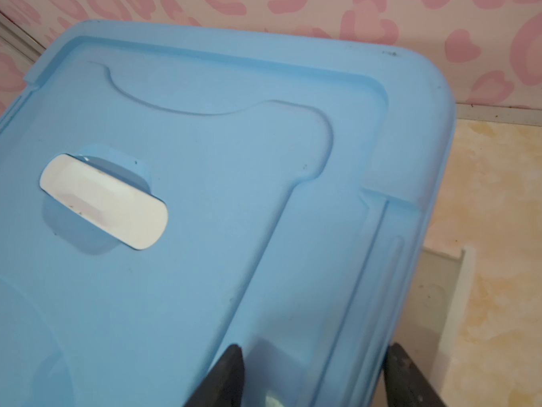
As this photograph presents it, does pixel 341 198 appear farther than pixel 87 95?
No

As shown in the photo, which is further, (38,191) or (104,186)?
(38,191)

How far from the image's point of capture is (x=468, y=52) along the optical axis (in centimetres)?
24.8

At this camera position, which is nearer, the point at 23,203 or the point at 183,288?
the point at 183,288

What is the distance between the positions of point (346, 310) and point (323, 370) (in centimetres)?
1.9

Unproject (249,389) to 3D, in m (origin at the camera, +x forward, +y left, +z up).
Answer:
(0.095, 0.007, -0.060)

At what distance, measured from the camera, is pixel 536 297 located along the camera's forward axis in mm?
191

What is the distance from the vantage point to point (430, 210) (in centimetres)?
9.2

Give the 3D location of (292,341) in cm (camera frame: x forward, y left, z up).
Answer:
(9.4, -0.8, -4.5)

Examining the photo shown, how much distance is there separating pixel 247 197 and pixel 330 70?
0.229ft

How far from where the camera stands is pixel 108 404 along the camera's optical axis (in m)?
0.121

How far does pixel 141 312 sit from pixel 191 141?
0.269ft

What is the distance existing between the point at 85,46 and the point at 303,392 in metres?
0.291

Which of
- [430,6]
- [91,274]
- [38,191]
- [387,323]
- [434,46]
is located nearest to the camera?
[387,323]

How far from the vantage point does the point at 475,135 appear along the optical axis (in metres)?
0.260

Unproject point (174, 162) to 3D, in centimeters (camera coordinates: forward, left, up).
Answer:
(15.4, 5.0, 2.1)

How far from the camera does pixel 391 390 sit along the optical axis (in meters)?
0.081

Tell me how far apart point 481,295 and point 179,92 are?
0.278 meters

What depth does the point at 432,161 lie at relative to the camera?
0.093m

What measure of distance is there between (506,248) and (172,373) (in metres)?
0.271

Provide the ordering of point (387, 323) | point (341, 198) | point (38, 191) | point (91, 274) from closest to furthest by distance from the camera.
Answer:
point (387, 323) → point (341, 198) → point (91, 274) → point (38, 191)

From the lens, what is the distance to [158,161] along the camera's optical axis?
0.160 metres

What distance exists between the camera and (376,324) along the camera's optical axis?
0.273ft
